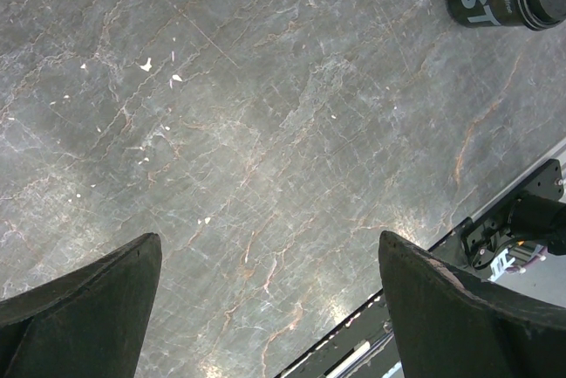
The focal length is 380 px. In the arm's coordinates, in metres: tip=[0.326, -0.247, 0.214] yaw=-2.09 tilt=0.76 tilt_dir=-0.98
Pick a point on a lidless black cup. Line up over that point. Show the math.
Lidless black cup: pixel (535, 4)
Spot straight below the gripper: (178, 167)
Gap right in the picture ~ 0.296 m
Gap up in the picture ~ 0.137 m
Picture right, in the arm's axes = (cos(yaw), sin(yaw)) = (cos(-2.09), sin(-2.09)) = (-0.496, -0.868)
Picture up, in the arm's axes = (-sin(yaw), cos(yaw)) = (0.868, -0.496)
Move = gap right * picture right + gap up * picture up = 0.296 * (-0.496, -0.868) + 0.137 * (0.868, -0.496) = (-0.028, -0.325) m
Goal = tip + move = (0.326, -0.247) + (-0.028, -0.325) = (0.298, -0.572) m
Length of the move = sqrt((-0.028)**2 + (-0.325)**2) = 0.326 m
Already lined up (within 0.02 m)? 0.326 >= 0.02, so no
